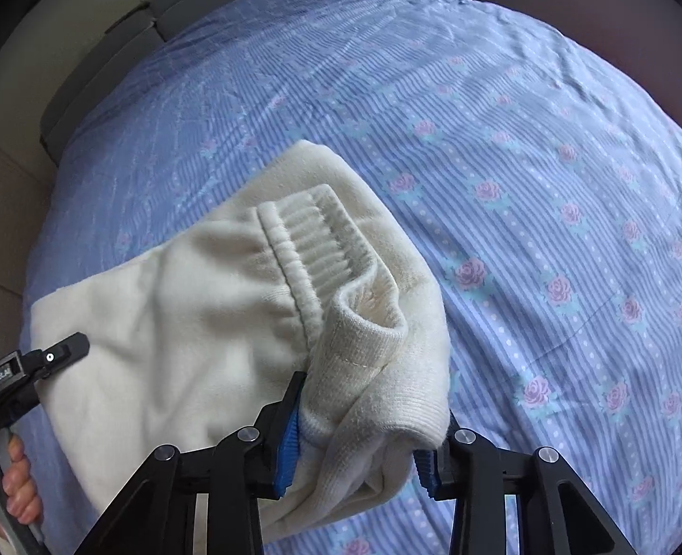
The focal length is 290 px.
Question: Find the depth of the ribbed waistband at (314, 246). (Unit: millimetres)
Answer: The depth is 140 mm.

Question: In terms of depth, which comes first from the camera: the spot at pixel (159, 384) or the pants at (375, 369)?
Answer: The pants at (375, 369) is the nearer one.

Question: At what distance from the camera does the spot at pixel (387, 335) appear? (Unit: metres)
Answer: 0.088 m or so.

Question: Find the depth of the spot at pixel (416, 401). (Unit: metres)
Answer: 0.073 m.

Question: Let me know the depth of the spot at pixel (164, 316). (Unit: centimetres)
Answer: It's about 15.9 cm away.

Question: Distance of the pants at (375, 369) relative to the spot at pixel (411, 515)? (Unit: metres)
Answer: Roughly 0.120 m in a straight line.

